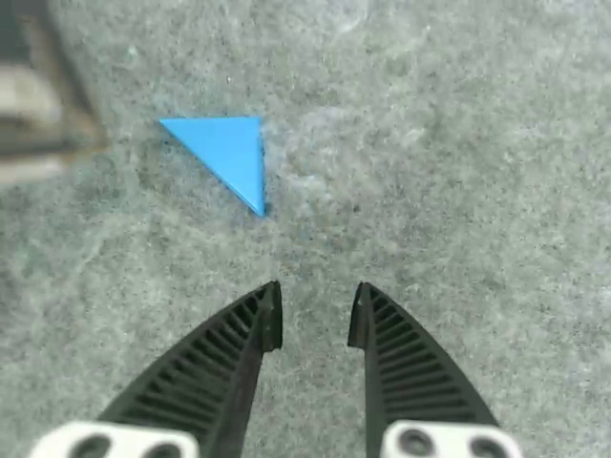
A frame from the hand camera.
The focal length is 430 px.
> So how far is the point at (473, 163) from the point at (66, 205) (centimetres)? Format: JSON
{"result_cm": 14.9}
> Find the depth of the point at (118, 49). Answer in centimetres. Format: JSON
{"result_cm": 14.9}
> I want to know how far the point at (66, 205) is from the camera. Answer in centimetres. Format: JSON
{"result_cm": 14.2}
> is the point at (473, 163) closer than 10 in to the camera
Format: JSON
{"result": true}
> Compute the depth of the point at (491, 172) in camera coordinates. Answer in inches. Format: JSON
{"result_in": 6.8}
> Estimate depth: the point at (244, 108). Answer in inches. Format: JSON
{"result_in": 6.2}
